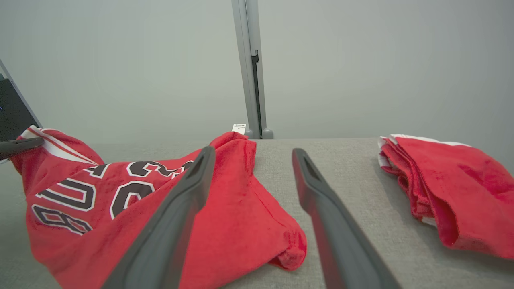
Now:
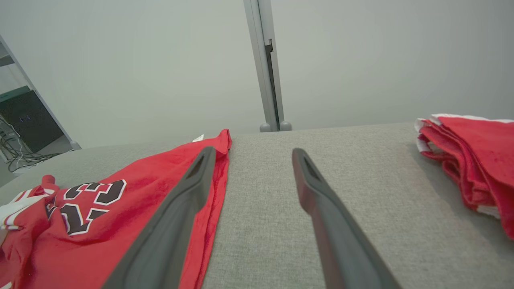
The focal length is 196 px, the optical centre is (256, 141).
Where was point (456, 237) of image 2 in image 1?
[402, 244]
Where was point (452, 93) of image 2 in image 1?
[419, 112]
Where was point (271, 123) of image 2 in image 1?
[254, 130]
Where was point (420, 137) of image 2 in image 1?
[381, 153]
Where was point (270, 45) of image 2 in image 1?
[256, 55]
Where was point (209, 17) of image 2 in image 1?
[198, 24]
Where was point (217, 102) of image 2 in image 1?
[201, 106]
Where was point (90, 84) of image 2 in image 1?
[71, 80]
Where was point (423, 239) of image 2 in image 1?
[374, 244]
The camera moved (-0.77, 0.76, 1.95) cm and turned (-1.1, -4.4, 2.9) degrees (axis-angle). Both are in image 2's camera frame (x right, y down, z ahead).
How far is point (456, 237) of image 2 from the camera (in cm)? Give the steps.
Match in image 1: (402, 244)
Lens distortion: too large to triangulate
Depth by eye ≈ 15.4 cm
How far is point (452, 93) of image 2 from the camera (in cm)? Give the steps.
Match in image 1: (419, 112)
Lens distortion: too large to triangulate
Depth by eye ≈ 51.2 cm
